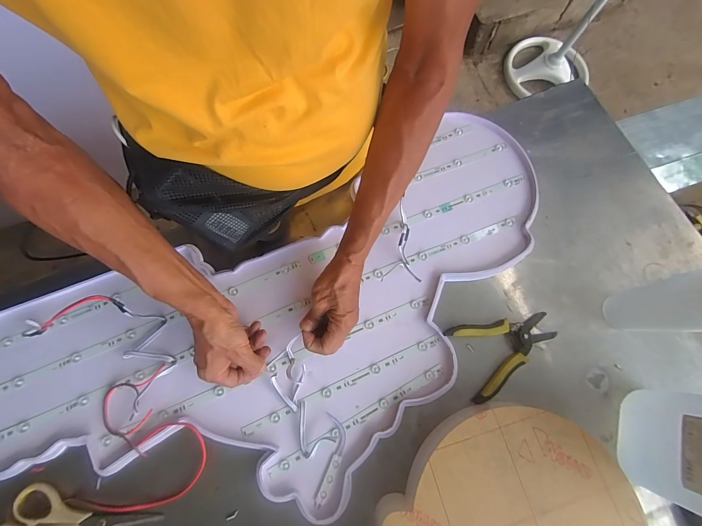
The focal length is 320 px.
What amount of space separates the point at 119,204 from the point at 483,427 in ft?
1.647

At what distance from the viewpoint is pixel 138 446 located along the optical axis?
1.370ft

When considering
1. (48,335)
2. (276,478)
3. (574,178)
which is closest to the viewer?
(276,478)

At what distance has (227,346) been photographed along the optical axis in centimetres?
38.2

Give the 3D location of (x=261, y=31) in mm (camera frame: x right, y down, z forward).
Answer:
(-62, -160, 220)

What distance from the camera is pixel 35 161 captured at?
0.969ft

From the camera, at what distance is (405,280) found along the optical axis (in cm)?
50.1

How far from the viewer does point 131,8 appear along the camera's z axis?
0.632ft

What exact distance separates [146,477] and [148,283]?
0.931 ft

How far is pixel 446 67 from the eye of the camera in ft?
1.004

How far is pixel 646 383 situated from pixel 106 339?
79.6 cm

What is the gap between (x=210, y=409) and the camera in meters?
0.444

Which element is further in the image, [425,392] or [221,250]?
[221,250]

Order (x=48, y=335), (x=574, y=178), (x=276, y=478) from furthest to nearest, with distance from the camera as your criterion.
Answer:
1. (x=574, y=178)
2. (x=48, y=335)
3. (x=276, y=478)

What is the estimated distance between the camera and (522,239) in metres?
0.521

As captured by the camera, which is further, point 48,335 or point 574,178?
point 574,178

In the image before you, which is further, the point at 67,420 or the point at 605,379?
the point at 605,379

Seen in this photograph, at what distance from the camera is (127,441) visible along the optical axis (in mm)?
423

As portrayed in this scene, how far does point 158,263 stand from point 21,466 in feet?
1.136

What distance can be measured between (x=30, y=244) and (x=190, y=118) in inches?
60.51

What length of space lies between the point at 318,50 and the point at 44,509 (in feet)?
2.020

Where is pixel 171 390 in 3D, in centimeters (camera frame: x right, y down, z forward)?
(-25.3, 18.1, 44.9)

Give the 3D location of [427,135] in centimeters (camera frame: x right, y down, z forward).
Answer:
(8.5, -14.2, 35.5)
